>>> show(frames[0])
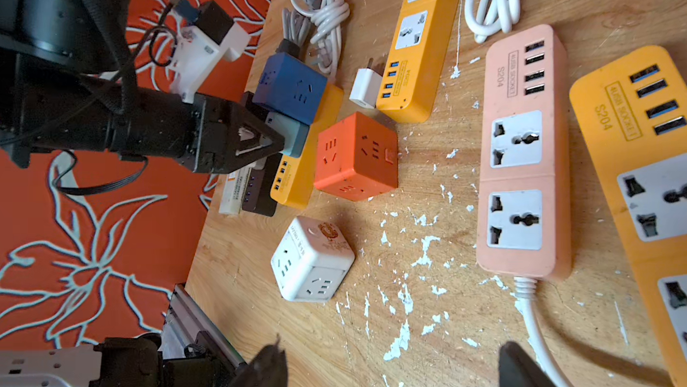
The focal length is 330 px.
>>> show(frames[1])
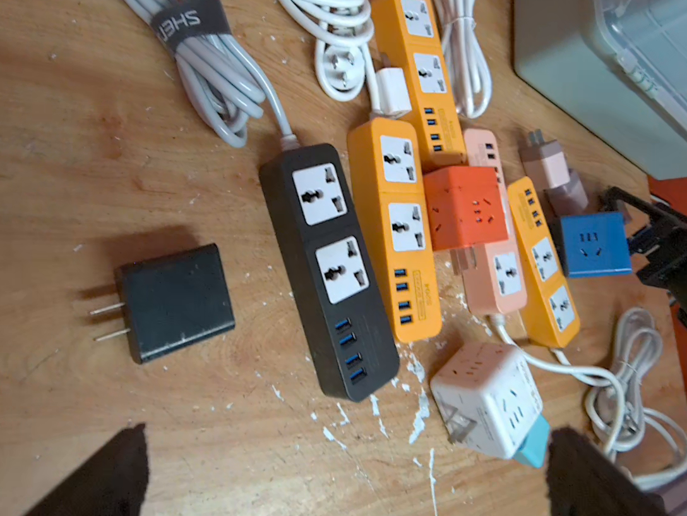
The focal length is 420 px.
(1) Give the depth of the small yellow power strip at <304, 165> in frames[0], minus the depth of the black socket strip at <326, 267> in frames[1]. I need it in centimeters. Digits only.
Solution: 13.6
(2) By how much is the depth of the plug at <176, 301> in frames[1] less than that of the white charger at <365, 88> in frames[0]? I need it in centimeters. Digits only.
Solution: 14.0
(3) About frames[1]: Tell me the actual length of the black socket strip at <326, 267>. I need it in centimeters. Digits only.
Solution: 15.6
